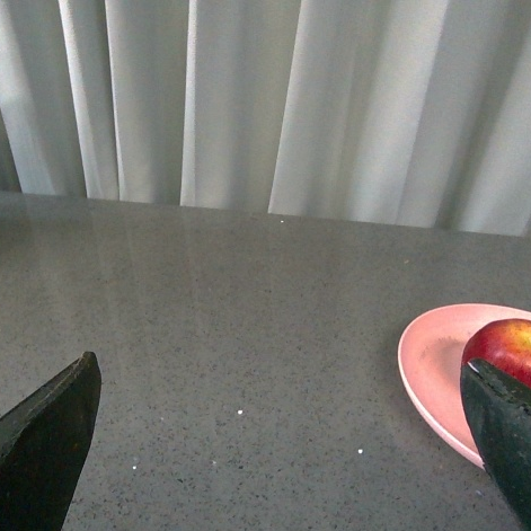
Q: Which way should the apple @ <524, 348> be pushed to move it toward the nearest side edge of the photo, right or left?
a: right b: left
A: a
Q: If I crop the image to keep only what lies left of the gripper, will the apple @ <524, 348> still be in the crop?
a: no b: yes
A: a
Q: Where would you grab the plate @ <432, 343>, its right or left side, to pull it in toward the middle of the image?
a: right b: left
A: b
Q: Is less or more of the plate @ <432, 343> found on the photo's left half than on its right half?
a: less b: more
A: a
